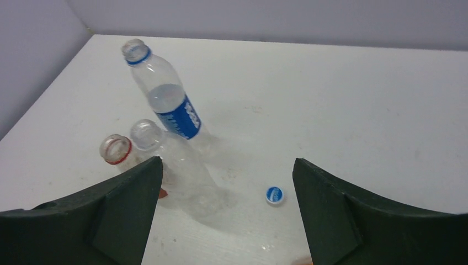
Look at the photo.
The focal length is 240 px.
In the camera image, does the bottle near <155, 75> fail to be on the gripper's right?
yes

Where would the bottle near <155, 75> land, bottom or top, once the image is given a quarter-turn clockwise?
top

